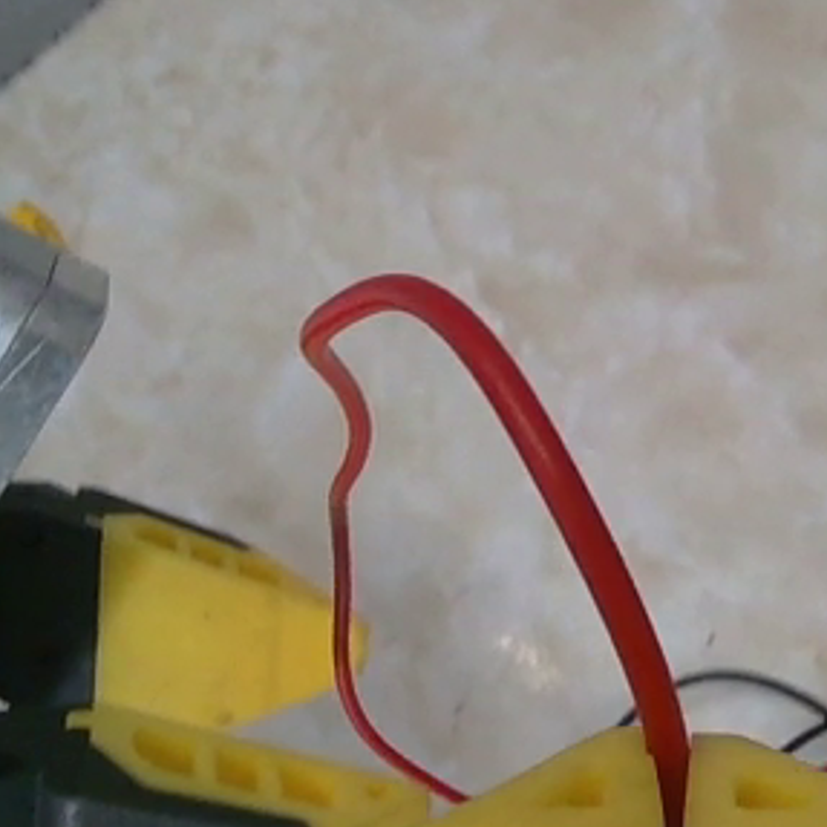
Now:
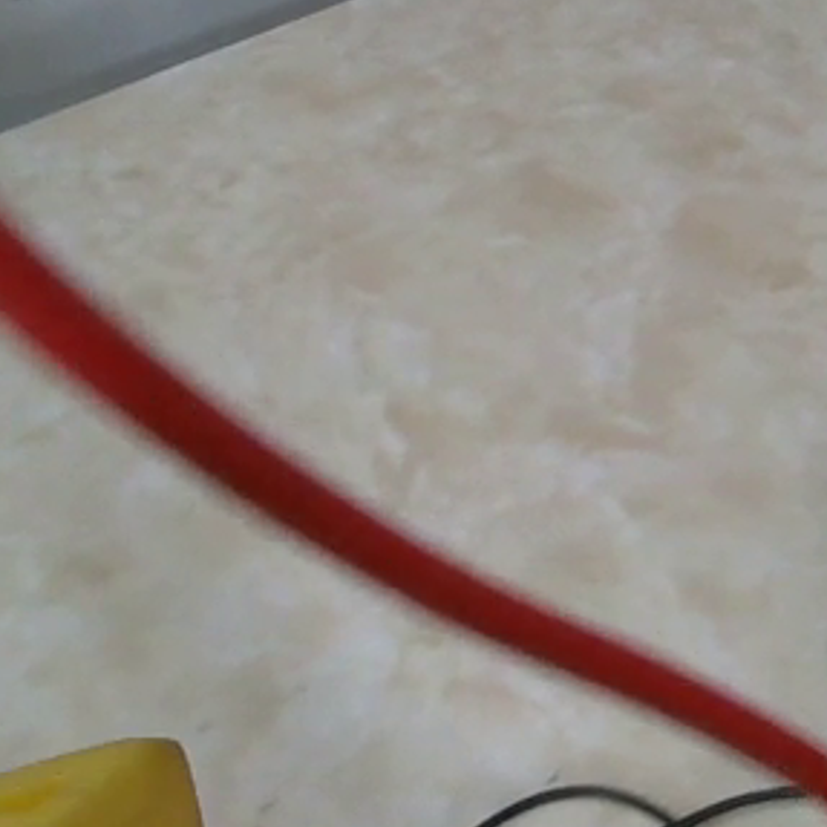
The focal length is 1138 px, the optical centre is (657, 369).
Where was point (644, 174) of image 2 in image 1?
out of view
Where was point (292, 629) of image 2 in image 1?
[442, 534]
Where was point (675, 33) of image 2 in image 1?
out of view
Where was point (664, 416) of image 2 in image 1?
[754, 239]
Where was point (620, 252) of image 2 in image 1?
[678, 53]
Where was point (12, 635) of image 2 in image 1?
hidden
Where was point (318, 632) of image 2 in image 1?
[466, 533]
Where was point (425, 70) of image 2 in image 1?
out of view
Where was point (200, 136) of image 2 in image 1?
[225, 15]
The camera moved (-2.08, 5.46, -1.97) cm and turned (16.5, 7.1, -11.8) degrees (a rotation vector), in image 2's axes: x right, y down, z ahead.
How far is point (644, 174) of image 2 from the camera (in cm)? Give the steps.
Same point in image 1: out of view, so can't triangulate
Depth by eye ≈ 52.1 cm
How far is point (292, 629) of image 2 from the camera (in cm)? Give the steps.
Same point in image 1: (442, 534)
Lens distortion: small
With the camera's turn undone = (442, 534) rotated by (-16.5, -7.1, 11.8) degrees = (197, 833)
Shift in y = 833 - 629 = 204 px
Pixels from centre = 833 - 369 = 464 px
Depth = (focal length × move down - pixels from centre × move ahead) / shift = (1138 × 5.46 - 464 × (-1.97)) / 204 = (6213.48 - (-914.08)) / 204 = 7127.56 / 204 = 34.9 cm
